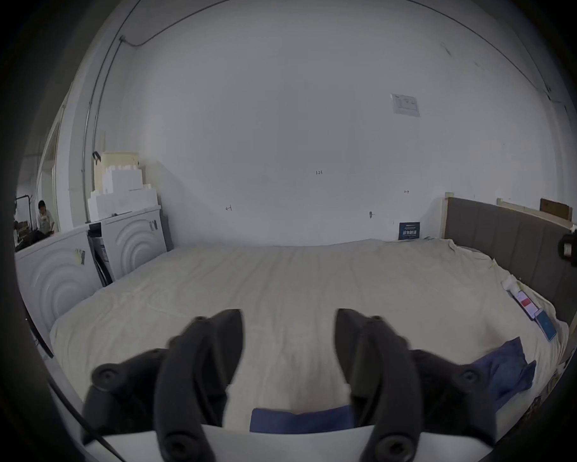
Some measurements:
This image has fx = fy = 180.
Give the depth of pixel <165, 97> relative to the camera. 105.1 centimeters, roughly.
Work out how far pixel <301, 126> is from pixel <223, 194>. Roughly 70.4 centimeters.
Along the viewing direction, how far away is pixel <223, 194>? Depth: 120.4 centimeters.
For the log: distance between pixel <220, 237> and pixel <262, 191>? 47.9 centimeters
